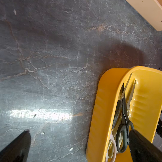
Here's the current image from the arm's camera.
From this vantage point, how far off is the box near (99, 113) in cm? 19.8 cm
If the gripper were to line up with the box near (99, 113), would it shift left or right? right
